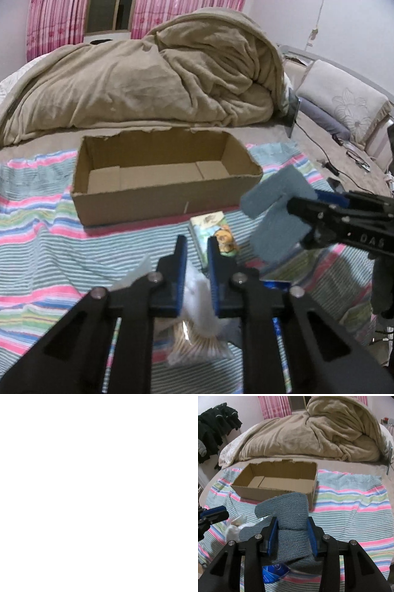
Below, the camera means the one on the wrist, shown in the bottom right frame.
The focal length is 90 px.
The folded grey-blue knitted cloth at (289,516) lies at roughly 113 mm from the camera.
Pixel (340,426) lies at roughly 321 mm from the camera.
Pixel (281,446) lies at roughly 458 mm from the camera.
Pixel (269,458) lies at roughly 516 mm from the camera.
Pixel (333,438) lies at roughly 374 mm from the camera.
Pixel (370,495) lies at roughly 234 mm from the camera.
